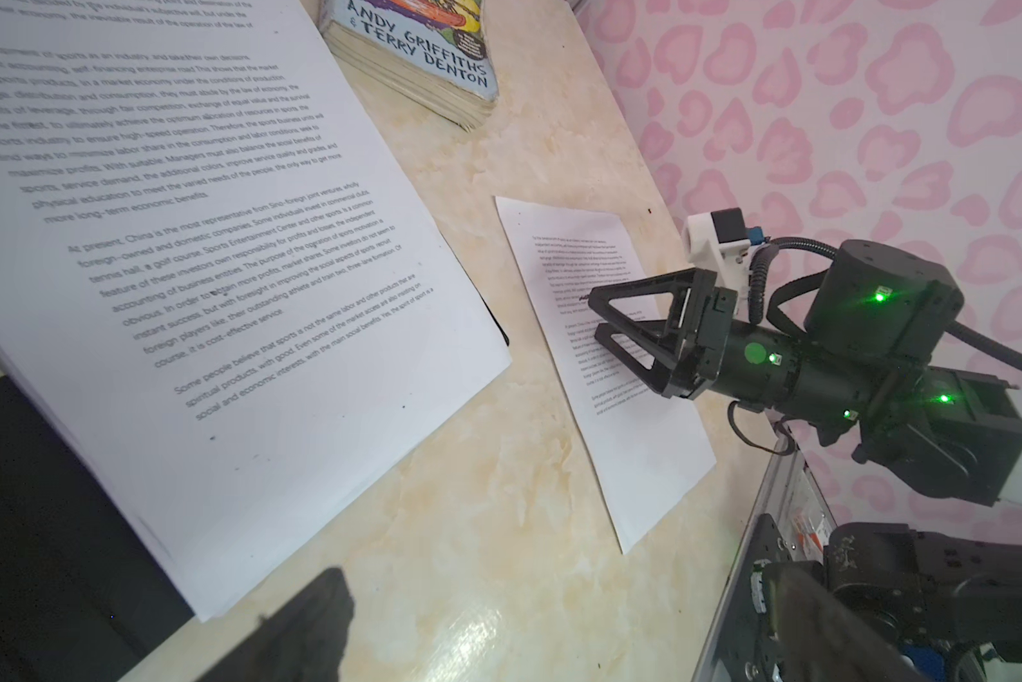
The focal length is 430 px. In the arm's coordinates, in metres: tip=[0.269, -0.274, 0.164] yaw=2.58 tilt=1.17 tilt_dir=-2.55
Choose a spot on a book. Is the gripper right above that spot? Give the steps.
Book: pixel (400, 25)
Where the gripper would land: (312, 612)
Gap right in the picture ≈ -0.041 m (as if seen from straight overhead; perspective puts the point's pixel right of the landing spot)
Gap up in the picture ≈ 0.363 m
Picture right, in the arm's axes = (cos(yaw), sin(yaw)) = (cos(2.58), sin(2.58)) = (-0.846, 0.533)
Picture up, in the arm's axes = (-sin(yaw), cos(yaw)) = (-0.533, -0.846)
Move = gap right · picture right + gap up · picture up = -0.041 · (-0.846, 0.533) + 0.363 · (-0.533, -0.846) = (-0.159, -0.329) m
Goal = tip + move = (0.269, -0.274) + (-0.159, -0.329) = (0.110, -0.603) m
Distance to move = √((-0.159)² + (-0.329)²) = 0.365 m
Lined up (within 0.02 m)? 0.365 ≥ 0.02, so no
